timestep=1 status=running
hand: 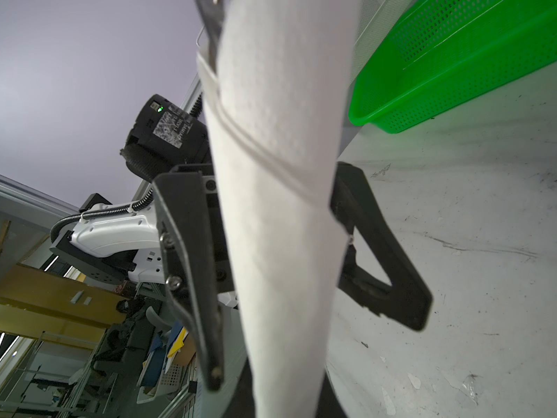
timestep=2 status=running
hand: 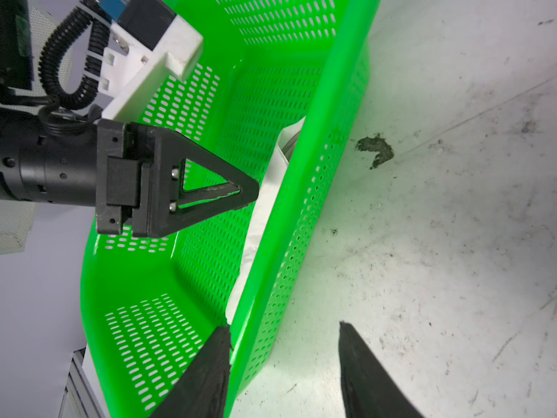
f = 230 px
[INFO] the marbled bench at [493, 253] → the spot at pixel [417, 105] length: 10.9cm.
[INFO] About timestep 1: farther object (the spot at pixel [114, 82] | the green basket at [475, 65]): The spot at pixel [114, 82].
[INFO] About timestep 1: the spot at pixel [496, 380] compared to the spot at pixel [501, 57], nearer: The spot at pixel [496, 380].
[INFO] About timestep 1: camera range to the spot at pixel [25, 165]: 59.1cm.
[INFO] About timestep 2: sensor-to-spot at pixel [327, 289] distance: 20.1cm.
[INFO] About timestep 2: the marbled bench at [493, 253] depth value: 14.2cm.
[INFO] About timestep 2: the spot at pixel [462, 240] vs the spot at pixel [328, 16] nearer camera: The spot at pixel [462, 240].
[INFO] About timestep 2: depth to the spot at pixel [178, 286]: 32.5cm.
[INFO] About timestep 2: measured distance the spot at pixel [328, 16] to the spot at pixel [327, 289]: 21.7cm.
